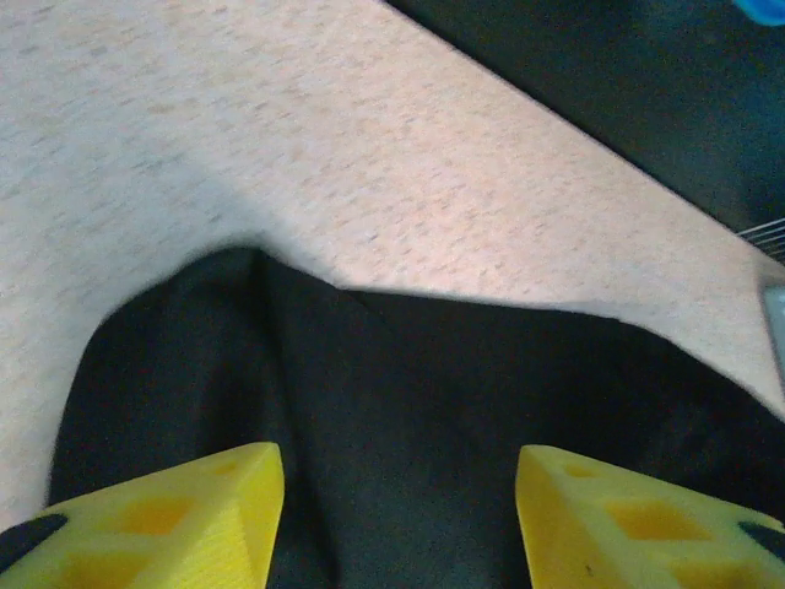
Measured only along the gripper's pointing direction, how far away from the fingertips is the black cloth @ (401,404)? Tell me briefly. 13.5 centimetres forward.
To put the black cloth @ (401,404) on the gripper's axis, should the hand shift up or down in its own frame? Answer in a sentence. You'd move down.
